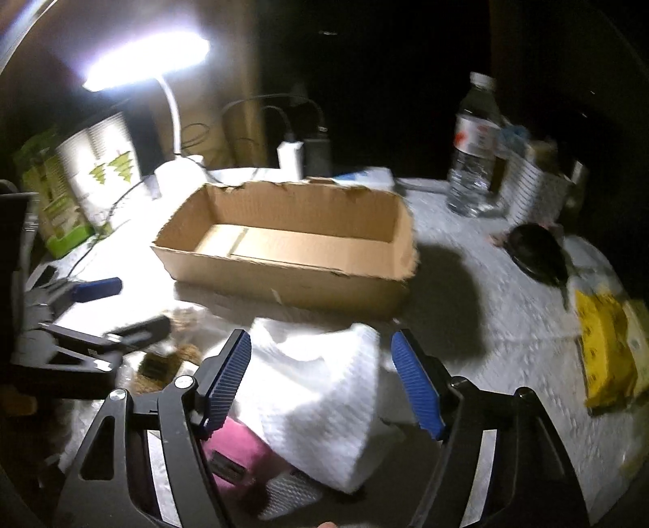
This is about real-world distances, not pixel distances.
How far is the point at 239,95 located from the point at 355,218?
436mm

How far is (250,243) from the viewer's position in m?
0.311

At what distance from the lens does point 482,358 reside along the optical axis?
0.617 ft

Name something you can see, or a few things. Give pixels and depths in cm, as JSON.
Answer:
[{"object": "white waffle-textured cloth", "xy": [316, 401], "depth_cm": 11.5}]

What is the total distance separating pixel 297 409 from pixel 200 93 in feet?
1.989

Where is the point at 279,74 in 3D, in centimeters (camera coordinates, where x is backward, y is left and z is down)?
(-45.4, 9.9, -44.4)

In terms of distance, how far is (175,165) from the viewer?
36.7 centimetres

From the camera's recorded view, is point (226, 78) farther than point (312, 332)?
Yes

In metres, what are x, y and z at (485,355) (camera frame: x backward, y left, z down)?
(-0.190, -0.157, 0.086)

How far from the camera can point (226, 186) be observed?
301 mm

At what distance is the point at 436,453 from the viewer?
0.448 feet

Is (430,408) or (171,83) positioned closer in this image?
(430,408)

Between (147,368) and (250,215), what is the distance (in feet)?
0.759

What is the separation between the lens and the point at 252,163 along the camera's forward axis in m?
0.601

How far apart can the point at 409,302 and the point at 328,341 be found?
11.5 centimetres

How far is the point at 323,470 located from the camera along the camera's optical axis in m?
0.096

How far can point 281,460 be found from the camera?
0.132 meters

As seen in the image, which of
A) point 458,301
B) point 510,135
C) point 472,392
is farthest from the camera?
point 510,135
